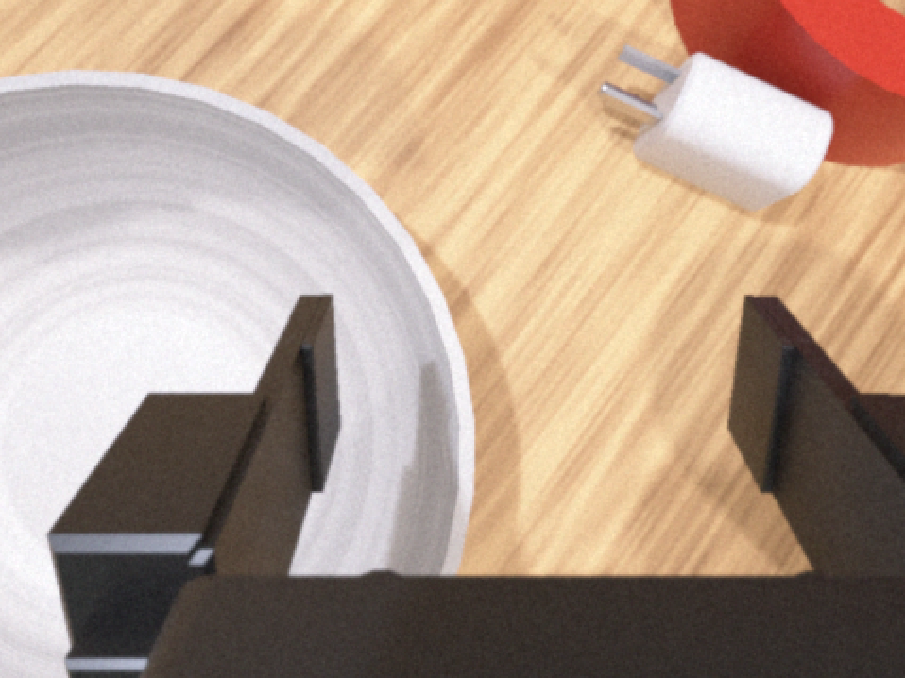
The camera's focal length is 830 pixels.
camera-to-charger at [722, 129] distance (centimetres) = 19.6
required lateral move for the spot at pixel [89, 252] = left
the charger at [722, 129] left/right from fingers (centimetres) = right by 5.0
